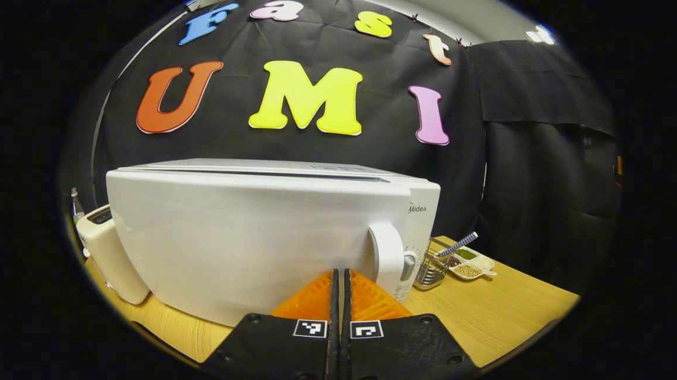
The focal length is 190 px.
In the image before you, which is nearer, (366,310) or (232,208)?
(366,310)

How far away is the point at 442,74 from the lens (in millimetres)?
591

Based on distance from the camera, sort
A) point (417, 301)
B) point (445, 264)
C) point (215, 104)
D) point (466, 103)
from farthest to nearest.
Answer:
point (466, 103)
point (215, 104)
point (445, 264)
point (417, 301)

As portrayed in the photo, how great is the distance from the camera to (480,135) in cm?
69.2

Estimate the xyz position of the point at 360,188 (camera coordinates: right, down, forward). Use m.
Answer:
(0.016, -0.001, 0.134)

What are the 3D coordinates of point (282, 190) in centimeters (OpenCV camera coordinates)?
(-3.7, 0.0, 12.0)

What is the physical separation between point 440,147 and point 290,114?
1.822 feet

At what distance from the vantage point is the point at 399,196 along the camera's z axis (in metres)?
0.142

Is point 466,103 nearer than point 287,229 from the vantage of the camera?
No

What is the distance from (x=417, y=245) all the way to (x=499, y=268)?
1.243ft

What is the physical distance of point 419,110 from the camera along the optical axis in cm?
59.0

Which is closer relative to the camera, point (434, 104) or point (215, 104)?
point (215, 104)

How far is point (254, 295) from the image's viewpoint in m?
0.128

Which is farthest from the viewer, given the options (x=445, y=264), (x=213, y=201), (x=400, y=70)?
(x=400, y=70)

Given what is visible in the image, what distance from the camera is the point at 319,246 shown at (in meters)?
0.133

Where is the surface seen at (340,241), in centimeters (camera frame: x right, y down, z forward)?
(0.1, 4.4, 13.6)

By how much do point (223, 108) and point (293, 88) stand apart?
0.219 meters

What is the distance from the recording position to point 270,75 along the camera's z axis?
45.2 cm

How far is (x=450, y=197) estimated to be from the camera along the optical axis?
673 mm

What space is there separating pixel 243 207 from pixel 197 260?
73mm

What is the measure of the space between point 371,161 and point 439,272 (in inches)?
15.90

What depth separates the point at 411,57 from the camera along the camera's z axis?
0.556m

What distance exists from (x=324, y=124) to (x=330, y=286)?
1.664 ft
